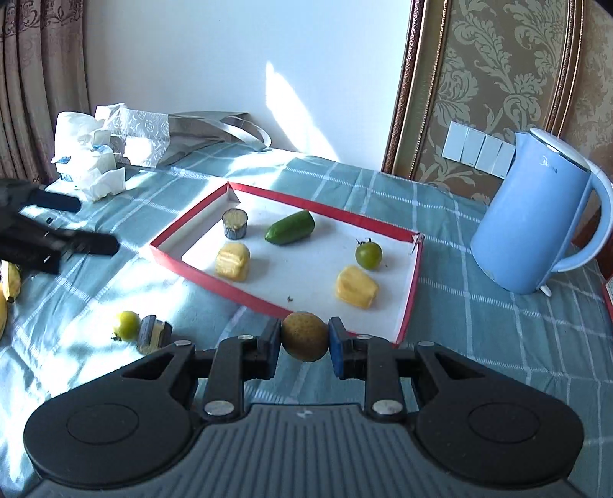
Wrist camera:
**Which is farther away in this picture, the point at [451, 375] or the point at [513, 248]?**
the point at [513, 248]

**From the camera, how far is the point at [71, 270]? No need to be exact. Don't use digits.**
thirty-two centimetres

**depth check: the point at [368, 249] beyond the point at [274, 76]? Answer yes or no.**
no

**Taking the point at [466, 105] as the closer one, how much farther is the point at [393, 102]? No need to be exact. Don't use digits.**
twelve centimetres

